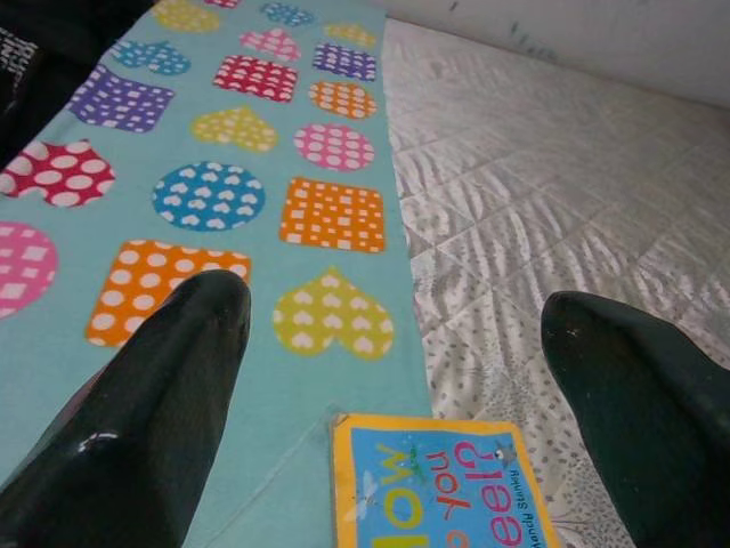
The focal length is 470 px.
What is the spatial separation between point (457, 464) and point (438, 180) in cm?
46.1

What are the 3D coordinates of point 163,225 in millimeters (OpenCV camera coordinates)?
(-236, -56, 524)

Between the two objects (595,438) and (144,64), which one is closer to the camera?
(595,438)

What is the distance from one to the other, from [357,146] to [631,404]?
0.717 metres

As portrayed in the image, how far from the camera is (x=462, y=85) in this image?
1.041m

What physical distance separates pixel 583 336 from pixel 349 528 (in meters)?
0.314

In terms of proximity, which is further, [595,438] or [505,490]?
[505,490]

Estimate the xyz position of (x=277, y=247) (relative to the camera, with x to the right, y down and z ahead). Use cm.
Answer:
(-11.0, -3.2, 54.5)

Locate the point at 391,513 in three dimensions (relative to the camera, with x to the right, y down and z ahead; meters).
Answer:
(0.016, 0.184, 0.356)

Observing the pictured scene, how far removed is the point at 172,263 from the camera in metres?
0.488

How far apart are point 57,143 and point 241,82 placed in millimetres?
321

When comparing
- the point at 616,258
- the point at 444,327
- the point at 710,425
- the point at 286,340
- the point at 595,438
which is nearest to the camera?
the point at 710,425

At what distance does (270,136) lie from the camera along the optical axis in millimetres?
706

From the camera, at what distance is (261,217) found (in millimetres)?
575

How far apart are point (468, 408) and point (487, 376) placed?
0.050 metres

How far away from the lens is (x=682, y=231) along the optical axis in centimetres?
82.2

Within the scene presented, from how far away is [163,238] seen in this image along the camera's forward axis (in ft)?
1.677

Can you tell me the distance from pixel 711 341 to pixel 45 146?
890 mm

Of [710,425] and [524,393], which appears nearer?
[710,425]

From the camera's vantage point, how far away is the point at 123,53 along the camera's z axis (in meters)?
0.754

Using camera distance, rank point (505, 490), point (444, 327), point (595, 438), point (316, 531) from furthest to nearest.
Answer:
1. point (444, 327)
2. point (505, 490)
3. point (316, 531)
4. point (595, 438)

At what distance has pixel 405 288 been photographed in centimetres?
54.7

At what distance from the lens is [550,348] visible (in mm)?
98
